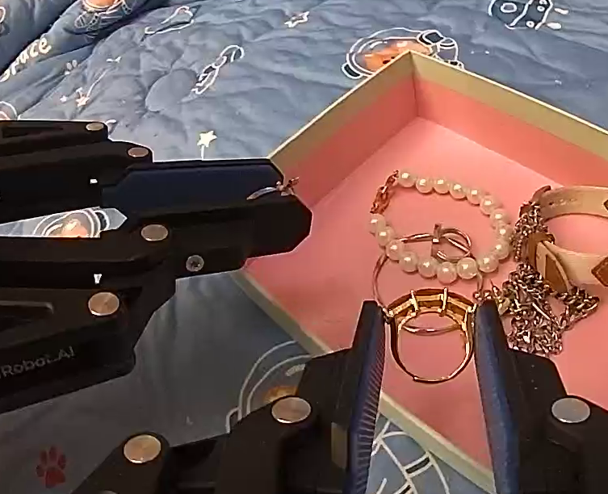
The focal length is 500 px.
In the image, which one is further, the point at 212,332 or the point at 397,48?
the point at 397,48

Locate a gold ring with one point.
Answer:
(429,308)

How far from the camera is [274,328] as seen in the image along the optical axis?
22.9cm

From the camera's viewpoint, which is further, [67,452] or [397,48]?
[397,48]

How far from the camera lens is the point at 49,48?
45.2cm

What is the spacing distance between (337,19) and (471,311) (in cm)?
26.6

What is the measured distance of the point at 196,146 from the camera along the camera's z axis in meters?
0.319

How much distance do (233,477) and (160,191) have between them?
0.336ft

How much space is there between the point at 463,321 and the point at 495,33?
0.221 meters

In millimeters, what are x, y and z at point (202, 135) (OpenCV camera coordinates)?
(-70, -72, 324)

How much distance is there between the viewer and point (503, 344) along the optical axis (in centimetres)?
9.7

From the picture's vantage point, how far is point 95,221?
1.005 ft

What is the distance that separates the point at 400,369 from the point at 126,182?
13.1cm

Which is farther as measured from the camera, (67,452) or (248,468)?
(67,452)

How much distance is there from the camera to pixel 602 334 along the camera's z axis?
0.589 feet

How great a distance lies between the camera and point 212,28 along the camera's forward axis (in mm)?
417

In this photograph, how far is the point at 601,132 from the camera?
7.15 inches

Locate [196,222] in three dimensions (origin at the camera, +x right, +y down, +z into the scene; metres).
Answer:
(-0.029, -0.006, 0.133)
